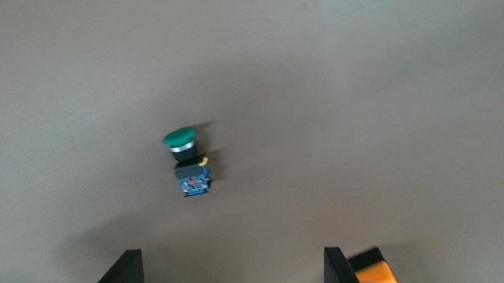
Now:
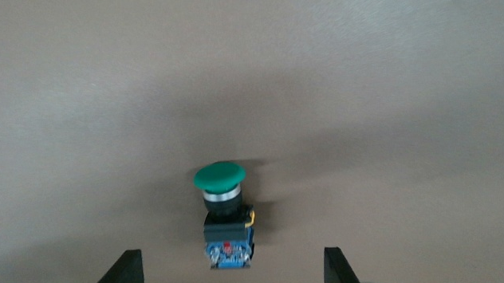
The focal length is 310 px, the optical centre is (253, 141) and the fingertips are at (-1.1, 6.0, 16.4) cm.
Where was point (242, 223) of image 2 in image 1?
[197, 163]
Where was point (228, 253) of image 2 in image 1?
[193, 184]
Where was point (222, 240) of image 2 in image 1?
[188, 176]
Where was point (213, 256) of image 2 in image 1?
[183, 188]
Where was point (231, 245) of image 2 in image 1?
[194, 179]
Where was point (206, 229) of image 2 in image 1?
[176, 171]
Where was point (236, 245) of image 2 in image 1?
[196, 178]
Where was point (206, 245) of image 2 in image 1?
[178, 182]
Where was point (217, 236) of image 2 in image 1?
[183, 174]
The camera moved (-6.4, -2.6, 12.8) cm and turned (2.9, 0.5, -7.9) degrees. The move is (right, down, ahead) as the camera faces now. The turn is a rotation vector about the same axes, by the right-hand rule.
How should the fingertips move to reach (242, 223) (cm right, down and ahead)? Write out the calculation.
In image 1: (197, 163)
Lens distortion: small
With the camera's turn undone = (197, 163) rotated by (-2.9, -0.5, 7.9) degrees = (190, 171)
Parallax in x = 190 - 242 = -52 px
Pixels from centre = 190 - 253 = -63 px
Depth = (focal length * move right - pixels from centre * move ahead) / parallax = (310 * (-6.4) - (-63) * 12.8) / (-52) = (-1984 - (-806.4)) / (-52) = -1177.6 / (-52) = 22.6 cm
Right of the camera = (x - centre x) * depth / focal length = (242 - 253) * 22.6 / 310 = -0.8 cm
Down from the camera = (y - centre y) * depth / focal length = (223 - 141) * 22.6 / 310 = 6.0 cm
Offset = (right, down, depth) - fingertips = (-0.8, 6.0, 22.6) - (-1.1, 6.0, 16.4) = (0.3, 0.0, 6.2) cm
If I closed now, would that point be between the fingertips? no
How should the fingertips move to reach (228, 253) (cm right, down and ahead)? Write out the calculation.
In image 1: (193, 184)
Lens distortion: small
With the camera's turn undone = (193, 184) rotated by (-2.9, -0.5, 7.9) degrees = (183, 191)
Parallax in y = 191 - 253 = -62 px
Pixels from centre = 191 - 141 = 50 px
Depth = (focal length * move down - pixels from centre * move ahead) / parallax = (310 * (-2.6) - 50 * 12.8) / (-62) = (-806 - 640) / (-62) = -1446 / (-62) = 23.3 cm
Right of the camera = (x - centre x) * depth / focal length = (228 - 253) * 23.3 / 310 = -1.9 cm
Down from the camera = (y - centre y) * depth / focal length = (253 - 141) * 23.3 / 310 = 8.4 cm
Offset = (right, down, depth) - fingertips = (-1.9, 8.4, 23.3) - (-1.1, 6.0, 16.4) = (-0.8, 2.4, 6.9) cm
If I closed now, would that point be between the fingertips? no
